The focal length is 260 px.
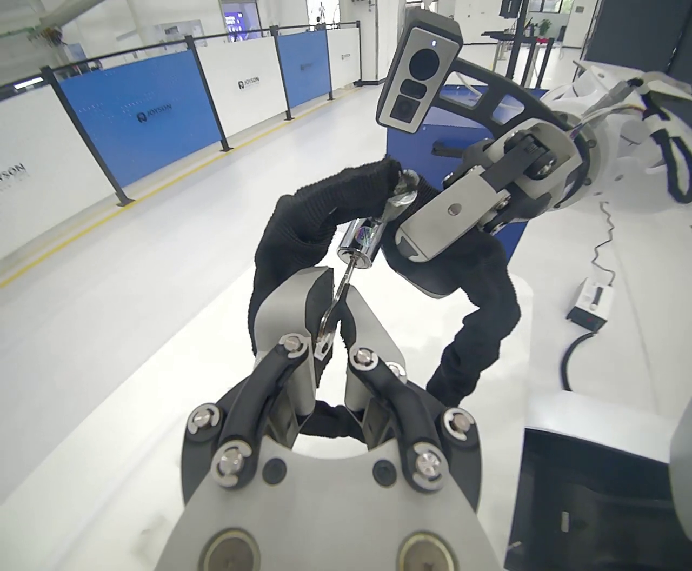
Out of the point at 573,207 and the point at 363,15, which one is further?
the point at 363,15

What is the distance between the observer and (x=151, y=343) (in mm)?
1296

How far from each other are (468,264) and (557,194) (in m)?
0.081

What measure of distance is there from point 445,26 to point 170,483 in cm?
49.5

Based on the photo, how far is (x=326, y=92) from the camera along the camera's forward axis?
425.8 cm

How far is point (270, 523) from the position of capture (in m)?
0.050

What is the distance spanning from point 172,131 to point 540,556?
148.51 inches

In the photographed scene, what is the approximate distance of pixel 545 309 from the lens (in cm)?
116.1

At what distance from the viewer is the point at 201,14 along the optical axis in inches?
122.33

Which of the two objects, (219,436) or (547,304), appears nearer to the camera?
(219,436)

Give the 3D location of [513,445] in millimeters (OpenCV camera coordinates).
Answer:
(242, 205, 325)

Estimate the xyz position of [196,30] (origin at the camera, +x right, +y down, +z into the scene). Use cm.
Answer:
(-175.9, -340.4, 310.7)

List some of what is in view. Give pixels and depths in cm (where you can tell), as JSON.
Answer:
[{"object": "small silver metal key", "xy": [343, 283]}, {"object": "shiny silver round lock", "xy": [361, 242], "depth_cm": 12.5}]

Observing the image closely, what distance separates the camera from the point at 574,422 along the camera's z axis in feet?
1.823

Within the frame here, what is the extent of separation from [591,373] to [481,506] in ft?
3.438

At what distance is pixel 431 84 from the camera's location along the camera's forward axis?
0.523ft

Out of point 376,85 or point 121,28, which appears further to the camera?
point 376,85

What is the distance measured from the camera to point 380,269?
588mm
